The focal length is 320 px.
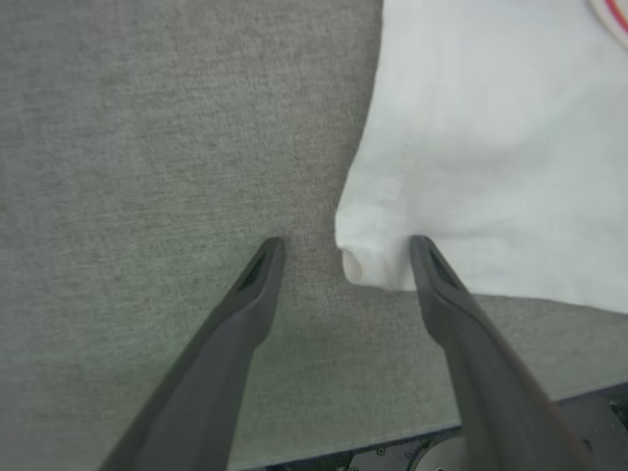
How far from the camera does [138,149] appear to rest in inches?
3.69

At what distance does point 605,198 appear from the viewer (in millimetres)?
97

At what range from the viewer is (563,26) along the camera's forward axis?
3.38 inches

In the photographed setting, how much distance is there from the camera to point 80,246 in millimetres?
98

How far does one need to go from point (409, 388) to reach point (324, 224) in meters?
0.069

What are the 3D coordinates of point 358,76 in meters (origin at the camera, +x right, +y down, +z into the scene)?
(0.013, -0.047, 0.092)

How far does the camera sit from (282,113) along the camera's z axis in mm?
93

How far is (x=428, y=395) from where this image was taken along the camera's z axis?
0.116 metres

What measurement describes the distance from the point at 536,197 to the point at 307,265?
0.076m

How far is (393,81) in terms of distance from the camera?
0.289 feet

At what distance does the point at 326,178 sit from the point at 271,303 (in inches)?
1.57

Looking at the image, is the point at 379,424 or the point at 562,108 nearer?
the point at 562,108

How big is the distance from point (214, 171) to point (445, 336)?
0.077m

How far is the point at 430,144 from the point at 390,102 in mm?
17

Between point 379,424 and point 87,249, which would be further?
point 379,424

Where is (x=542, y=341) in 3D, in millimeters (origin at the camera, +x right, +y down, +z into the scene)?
(82, 39, 109)

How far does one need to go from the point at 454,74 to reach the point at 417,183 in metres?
0.033

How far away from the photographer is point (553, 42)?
0.086 meters

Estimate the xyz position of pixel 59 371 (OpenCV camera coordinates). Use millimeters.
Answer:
(-82, 44, 107)

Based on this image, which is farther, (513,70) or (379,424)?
(379,424)

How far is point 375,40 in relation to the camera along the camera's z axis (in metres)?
0.090
